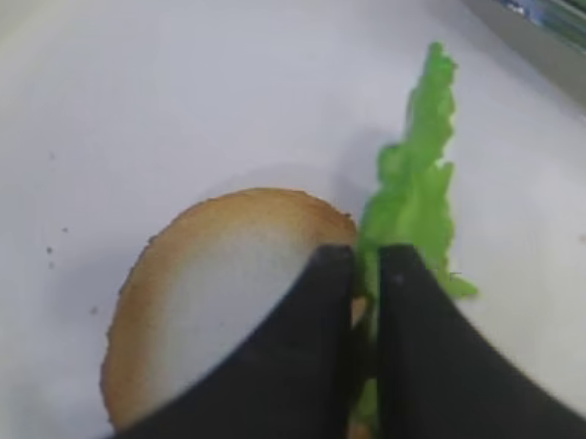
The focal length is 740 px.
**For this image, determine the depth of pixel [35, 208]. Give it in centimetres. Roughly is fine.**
29cm.

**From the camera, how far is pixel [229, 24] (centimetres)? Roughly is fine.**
28cm.

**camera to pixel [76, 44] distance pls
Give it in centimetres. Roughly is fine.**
30cm.

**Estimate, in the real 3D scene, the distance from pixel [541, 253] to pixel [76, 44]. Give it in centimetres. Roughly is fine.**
20cm.

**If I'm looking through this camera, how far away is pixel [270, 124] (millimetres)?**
263mm.

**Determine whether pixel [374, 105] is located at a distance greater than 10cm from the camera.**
Yes.

